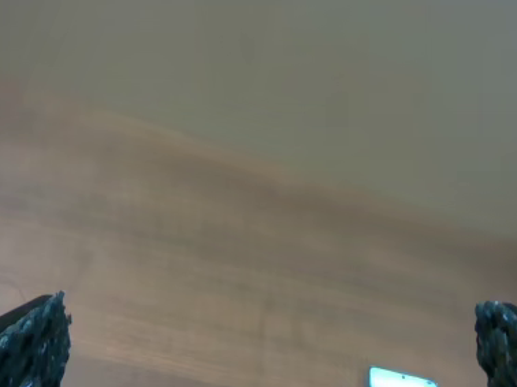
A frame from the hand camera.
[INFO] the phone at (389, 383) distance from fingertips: 0.341 meters
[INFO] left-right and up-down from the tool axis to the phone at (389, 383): 0.093 meters to the right and 0.267 meters down
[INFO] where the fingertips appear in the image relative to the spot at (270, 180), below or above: below
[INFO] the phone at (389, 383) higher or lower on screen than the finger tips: lower
